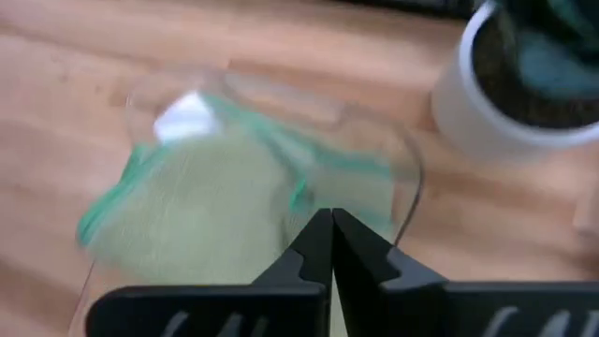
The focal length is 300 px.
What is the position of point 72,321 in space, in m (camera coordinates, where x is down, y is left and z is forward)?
(0.140, 0.213, 0.277)

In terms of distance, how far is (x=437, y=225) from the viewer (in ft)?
0.784

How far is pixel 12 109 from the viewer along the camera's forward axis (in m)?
0.329

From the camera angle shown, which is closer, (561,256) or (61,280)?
(561,256)

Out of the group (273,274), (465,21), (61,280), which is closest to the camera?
(273,274)

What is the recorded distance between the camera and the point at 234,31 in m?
0.297

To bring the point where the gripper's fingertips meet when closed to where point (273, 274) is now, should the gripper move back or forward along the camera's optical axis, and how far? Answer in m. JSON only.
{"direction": "back", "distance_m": 0.048}

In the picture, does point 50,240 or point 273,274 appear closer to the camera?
point 273,274

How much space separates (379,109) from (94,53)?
0.306 m

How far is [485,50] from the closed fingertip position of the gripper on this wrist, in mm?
153

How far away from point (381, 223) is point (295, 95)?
0.135 m

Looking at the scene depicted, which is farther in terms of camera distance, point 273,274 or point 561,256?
point 561,256

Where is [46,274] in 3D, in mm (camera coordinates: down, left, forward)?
(101, 248, 289)

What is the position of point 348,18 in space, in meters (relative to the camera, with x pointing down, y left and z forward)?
(-0.140, -0.042, 0.279)

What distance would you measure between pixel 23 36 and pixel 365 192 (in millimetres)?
419

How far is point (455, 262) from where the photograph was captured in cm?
23.3

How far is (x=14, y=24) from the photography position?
349 mm

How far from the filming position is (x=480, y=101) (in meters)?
0.183

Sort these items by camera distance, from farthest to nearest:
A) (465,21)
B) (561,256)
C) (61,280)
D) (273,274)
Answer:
(61,280), (465,21), (561,256), (273,274)

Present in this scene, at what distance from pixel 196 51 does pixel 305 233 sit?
0.278 m

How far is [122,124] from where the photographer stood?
302mm

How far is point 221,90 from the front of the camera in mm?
289

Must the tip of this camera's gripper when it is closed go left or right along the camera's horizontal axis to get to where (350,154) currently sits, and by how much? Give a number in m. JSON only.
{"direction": "right", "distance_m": 0.029}

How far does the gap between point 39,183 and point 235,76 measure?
230 mm

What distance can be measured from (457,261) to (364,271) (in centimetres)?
20.3

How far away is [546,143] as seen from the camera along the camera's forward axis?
0.176 m

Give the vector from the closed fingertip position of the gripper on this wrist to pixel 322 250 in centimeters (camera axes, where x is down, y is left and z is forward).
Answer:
(0.1, 0.6, -3.7)
